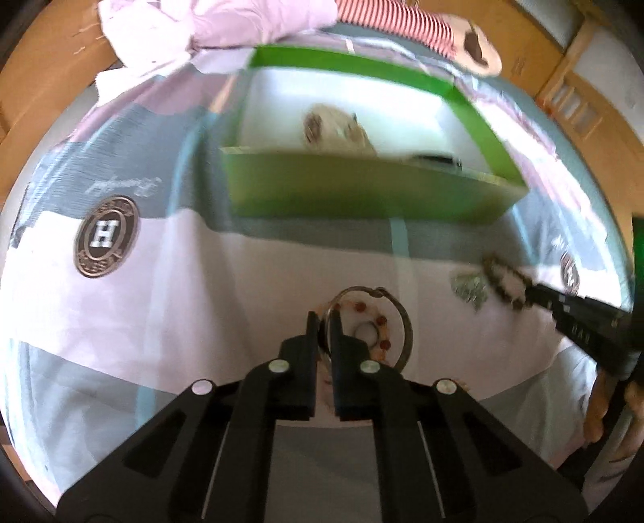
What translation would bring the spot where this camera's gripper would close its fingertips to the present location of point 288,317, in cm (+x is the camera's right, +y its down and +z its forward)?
(-2.2, 0.7, 3.4)

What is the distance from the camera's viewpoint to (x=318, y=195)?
173 mm

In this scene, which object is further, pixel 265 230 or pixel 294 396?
pixel 265 230

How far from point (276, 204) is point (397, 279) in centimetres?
11.0

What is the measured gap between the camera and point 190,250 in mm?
162

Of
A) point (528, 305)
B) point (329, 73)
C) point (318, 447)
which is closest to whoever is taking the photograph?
point (318, 447)

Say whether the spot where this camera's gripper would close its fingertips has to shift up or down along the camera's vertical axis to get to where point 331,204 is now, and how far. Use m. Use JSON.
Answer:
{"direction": "up", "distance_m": 0.074}

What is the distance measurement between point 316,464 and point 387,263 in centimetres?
16.3

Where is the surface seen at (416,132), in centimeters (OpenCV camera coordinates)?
(12.7, -16.7, 28.8)

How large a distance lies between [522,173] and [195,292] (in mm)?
319

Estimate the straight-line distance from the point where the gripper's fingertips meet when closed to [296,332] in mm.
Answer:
39

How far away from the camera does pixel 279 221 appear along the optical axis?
193mm

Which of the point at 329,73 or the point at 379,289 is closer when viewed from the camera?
the point at 379,289

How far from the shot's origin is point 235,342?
0.149 meters

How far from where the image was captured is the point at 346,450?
5.09 inches

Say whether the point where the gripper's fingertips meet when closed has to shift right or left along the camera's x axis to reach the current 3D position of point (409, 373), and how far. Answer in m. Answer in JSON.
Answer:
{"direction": "right", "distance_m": 0.065}

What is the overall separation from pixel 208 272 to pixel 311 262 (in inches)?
3.02

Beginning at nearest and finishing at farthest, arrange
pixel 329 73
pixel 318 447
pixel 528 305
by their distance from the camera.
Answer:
pixel 318 447, pixel 528 305, pixel 329 73

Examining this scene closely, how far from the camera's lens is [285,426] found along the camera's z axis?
0.131m

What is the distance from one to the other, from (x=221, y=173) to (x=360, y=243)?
0.137m

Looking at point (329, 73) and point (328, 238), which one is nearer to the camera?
point (328, 238)

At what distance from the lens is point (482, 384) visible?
0.537ft

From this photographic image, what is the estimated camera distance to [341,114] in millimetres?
234

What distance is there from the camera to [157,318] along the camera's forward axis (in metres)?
0.143

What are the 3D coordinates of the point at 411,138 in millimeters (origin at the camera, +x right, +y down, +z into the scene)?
(115, -151, 278)

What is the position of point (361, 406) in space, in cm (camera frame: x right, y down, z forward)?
(1.2, 4.6, 6.4)

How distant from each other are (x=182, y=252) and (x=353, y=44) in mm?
604
